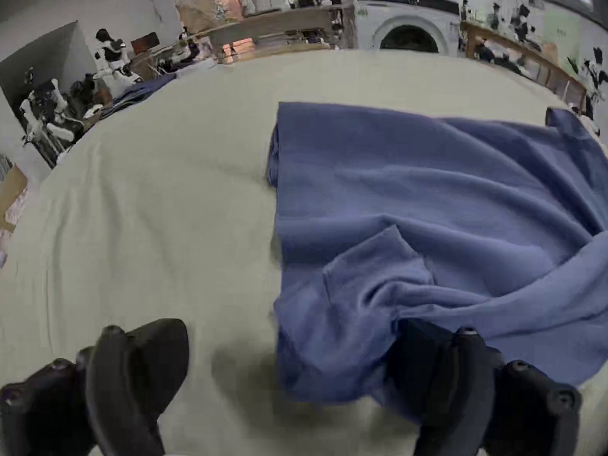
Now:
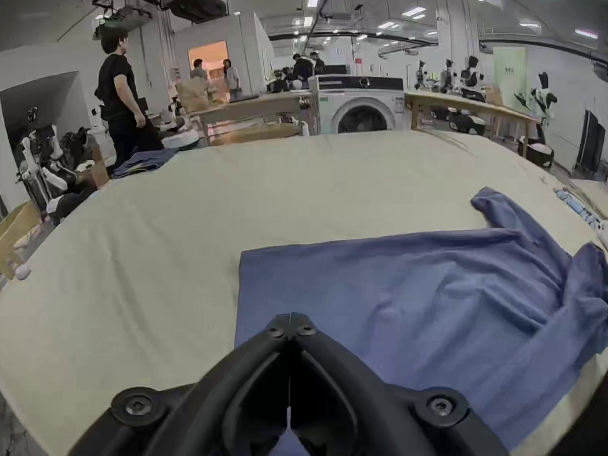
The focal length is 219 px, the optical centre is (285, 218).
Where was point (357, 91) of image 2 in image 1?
[404, 7]
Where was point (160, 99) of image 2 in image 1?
[172, 31]
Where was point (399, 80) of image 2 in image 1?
[454, 4]
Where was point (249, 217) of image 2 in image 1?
[246, 158]
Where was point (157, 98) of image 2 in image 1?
[169, 31]
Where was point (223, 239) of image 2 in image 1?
[190, 209]
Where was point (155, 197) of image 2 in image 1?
[128, 135]
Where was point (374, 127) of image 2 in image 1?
[422, 52]
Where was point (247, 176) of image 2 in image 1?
[255, 91]
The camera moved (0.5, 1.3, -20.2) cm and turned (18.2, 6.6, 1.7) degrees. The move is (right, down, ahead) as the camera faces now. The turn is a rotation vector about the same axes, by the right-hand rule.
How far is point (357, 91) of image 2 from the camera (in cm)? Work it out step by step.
In image 1: (404, 7)
Lens distortion: too large to triangulate
Depth ≈ 115.6 cm
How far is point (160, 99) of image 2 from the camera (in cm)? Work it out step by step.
In image 1: (172, 31)
Lens distortion: too large to triangulate
Depth ≈ 459.0 cm
